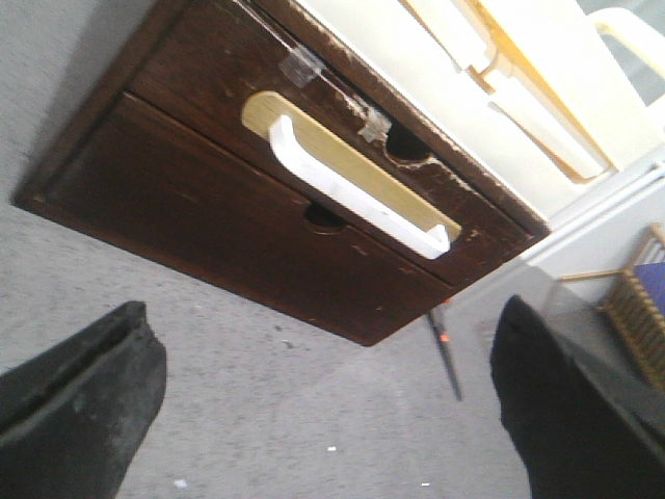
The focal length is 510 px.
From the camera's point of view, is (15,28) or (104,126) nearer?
(104,126)

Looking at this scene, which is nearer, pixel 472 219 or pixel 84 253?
pixel 84 253

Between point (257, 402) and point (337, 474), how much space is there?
85mm

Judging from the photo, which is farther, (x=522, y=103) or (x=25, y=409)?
(x=522, y=103)

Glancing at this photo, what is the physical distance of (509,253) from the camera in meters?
0.428

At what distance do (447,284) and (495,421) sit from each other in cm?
26.4

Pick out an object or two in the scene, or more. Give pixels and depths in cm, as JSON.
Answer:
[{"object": "white handle", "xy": [354, 197], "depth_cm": 30.9}]

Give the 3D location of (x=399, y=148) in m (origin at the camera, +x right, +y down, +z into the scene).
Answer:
(0.043, -0.051, 0.335)

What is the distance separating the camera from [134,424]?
84 mm

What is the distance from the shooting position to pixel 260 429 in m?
0.359

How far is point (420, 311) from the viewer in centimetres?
47.3

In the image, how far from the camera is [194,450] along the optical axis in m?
0.314

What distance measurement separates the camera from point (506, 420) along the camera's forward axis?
93 millimetres

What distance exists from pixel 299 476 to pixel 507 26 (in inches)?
12.67

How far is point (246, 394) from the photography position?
0.368 m

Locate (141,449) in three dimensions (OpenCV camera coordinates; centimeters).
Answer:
(-10.9, 12.6, 29.1)

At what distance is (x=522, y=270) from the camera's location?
3.585ft

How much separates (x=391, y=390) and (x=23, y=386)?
0.462 meters
